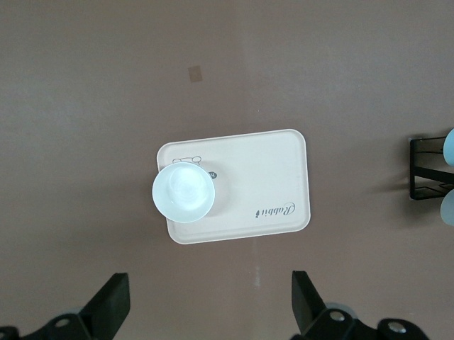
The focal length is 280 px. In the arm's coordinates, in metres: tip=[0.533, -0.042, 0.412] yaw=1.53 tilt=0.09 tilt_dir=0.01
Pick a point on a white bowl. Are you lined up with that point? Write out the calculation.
White bowl: pixel (183, 187)
Where the gripper would land: (223, 166)
Gap right in the picture ≈ -0.083 m
Gap up in the picture ≈ -0.038 m
Picture right, in the arm's axes = (cos(yaw), sin(yaw)) = (cos(1.53), sin(1.53)) = (0.041, 0.999)
Picture up, in the arm's axes = (-sin(yaw), cos(yaw)) = (-0.999, 0.041)
Move = gap right · picture right + gap up · picture up = -0.083 · (0.041, 0.999) + (-0.038) · (-0.999, 0.041) = (0.035, -0.084) m
Target = tip + move = (0.533, -0.042) + (0.035, -0.084) = (0.568, -0.126) m
Distance to move = √(0.035² + (-0.084)²) = 0.091 m
Lined up (within 0.02 m)? 0.091 ≥ 0.02, so no
